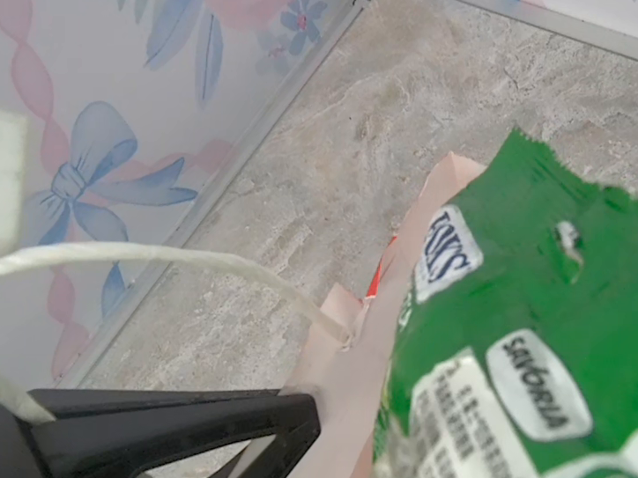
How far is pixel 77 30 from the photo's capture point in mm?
550

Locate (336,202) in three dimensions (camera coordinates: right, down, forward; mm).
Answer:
(20, -29, 568)

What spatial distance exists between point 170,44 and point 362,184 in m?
0.21

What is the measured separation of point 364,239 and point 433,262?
16.59 inches

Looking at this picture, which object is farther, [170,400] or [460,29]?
[460,29]

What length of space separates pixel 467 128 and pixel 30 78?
13.74 inches

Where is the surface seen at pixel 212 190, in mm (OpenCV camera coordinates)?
(-99, -42, 658)

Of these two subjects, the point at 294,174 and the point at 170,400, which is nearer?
the point at 170,400

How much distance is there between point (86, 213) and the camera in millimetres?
607

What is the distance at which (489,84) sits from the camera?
569 mm

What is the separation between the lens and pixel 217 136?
0.69 m

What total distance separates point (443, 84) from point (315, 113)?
130mm

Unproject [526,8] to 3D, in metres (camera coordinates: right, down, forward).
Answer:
(0.214, -0.220, 0.605)

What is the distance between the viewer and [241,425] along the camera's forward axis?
18.1 centimetres

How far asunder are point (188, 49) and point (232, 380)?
0.30 meters

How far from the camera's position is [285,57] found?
0.73 metres

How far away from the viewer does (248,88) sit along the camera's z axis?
700 millimetres

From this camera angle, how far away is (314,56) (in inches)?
26.63

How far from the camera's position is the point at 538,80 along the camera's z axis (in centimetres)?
54.9

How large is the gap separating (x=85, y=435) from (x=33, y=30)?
0.44 meters
